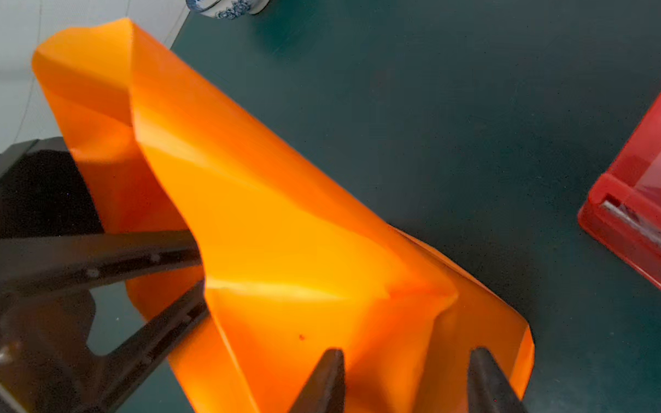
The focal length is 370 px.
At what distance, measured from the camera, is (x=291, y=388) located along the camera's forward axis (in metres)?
0.11

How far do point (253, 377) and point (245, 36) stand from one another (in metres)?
0.43

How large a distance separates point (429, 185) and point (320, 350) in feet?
0.56

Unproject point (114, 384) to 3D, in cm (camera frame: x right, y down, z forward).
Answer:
(-6.3, 4.9, 13.4)

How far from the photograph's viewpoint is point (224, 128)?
0.330 feet

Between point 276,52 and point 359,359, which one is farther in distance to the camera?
point 276,52

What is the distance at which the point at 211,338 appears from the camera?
5.92 inches

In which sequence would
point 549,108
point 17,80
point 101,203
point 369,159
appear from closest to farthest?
point 101,203
point 549,108
point 369,159
point 17,80

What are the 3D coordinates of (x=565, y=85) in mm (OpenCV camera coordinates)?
(147, -70, 201)

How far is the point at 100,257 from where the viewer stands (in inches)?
4.82

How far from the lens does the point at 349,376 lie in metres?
0.10

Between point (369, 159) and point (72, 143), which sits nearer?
point (72, 143)

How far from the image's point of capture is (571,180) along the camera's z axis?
0.628ft

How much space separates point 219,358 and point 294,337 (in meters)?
0.05

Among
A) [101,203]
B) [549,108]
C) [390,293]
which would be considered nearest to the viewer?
[390,293]

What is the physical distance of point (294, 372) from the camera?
4.41 inches

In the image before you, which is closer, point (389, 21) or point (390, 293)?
point (390, 293)

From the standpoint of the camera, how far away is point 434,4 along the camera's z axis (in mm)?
281

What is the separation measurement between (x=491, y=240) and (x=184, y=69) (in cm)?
18.6

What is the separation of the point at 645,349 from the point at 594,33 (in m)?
0.17

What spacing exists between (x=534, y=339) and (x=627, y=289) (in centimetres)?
5.4

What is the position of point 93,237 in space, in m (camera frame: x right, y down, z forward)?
(-0.067, 0.007, 0.126)

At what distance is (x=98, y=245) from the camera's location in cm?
12.5
